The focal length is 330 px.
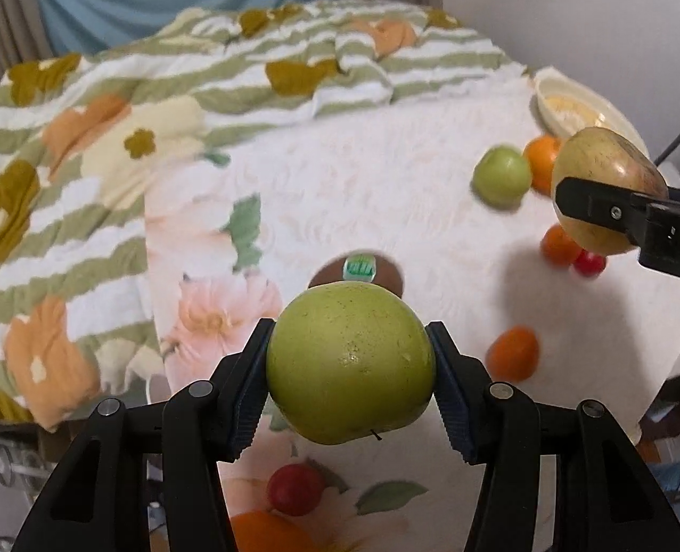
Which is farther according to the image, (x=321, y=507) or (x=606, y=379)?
(x=606, y=379)

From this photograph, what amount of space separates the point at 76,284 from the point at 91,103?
17.10 inches

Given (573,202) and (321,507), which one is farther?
(321,507)

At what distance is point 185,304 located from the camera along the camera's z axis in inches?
8.58

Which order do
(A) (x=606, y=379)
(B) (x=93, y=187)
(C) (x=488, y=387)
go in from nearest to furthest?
(C) (x=488, y=387) < (A) (x=606, y=379) < (B) (x=93, y=187)

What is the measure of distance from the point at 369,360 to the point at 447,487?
15.3 centimetres

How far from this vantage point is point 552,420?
0.07 meters

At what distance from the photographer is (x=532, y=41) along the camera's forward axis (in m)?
0.77

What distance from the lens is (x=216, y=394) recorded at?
0.08 m

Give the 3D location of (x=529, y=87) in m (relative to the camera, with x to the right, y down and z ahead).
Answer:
(0.299, -0.292, 0.390)

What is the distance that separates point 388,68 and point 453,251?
68.4cm

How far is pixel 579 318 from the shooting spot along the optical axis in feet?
0.72

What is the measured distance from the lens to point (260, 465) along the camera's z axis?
175 mm

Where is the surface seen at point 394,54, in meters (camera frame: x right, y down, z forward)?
(0.147, -0.603, 0.738)

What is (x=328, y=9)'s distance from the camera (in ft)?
2.80

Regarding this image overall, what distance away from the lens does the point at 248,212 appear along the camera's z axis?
0.26 m

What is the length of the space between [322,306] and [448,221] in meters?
0.20
